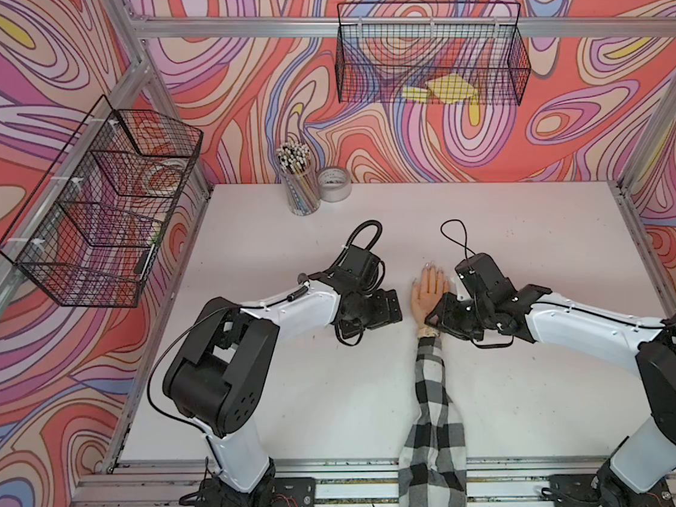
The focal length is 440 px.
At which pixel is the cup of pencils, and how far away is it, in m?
(301, 184), 1.085 m
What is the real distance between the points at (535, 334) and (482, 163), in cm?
68.0
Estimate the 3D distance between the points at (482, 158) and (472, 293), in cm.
57.8
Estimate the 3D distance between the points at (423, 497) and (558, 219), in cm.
74.7
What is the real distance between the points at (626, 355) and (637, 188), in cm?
87.5
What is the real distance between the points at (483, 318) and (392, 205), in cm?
57.6
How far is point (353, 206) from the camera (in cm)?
121.4
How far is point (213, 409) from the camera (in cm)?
47.0
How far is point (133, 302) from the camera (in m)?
0.69
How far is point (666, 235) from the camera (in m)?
1.09
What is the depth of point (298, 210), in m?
1.15
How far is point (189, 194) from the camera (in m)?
1.20
